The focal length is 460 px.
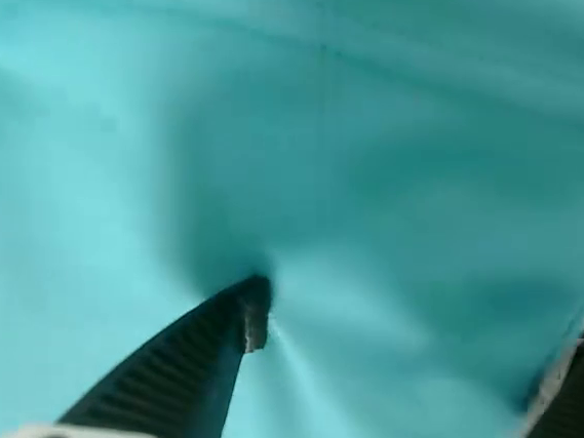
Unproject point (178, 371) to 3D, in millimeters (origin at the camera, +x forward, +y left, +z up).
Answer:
(94, 23, -31)

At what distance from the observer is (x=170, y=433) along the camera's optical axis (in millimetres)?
80

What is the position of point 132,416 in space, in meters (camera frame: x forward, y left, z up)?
(0.081, 0.028, -0.035)

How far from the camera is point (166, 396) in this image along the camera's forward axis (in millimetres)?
88

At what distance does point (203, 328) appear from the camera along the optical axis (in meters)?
0.11

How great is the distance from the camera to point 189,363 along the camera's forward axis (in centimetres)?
9.6

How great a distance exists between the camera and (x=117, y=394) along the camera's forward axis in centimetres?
8.5

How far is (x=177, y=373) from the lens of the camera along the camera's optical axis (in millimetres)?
93

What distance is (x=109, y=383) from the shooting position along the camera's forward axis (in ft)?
0.29

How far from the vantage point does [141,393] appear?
8.7 centimetres

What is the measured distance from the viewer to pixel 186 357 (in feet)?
0.32
